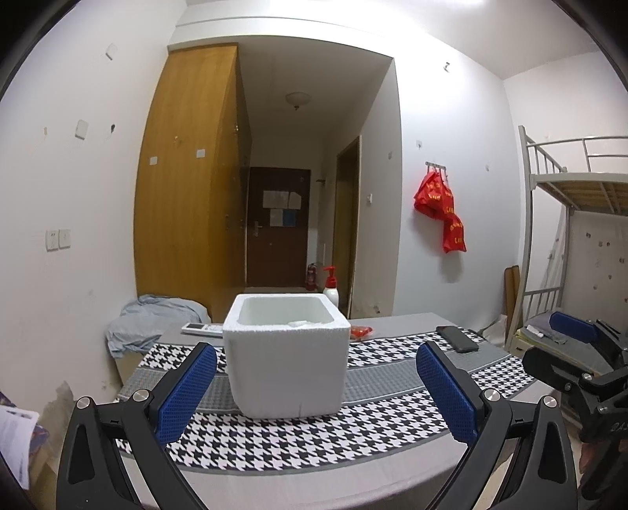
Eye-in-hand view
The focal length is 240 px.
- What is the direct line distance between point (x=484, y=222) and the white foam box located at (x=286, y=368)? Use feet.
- around 7.1ft
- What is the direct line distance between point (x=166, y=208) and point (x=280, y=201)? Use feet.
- around 9.0ft
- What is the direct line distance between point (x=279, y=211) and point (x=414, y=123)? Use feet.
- around 9.4ft
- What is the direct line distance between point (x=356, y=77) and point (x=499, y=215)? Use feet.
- around 6.2ft
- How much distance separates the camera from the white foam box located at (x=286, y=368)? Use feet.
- around 1.0ft
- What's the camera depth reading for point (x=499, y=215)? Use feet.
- around 5.7ft
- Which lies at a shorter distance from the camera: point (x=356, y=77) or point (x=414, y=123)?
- point (x=414, y=123)
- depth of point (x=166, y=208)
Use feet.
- around 4.4ft
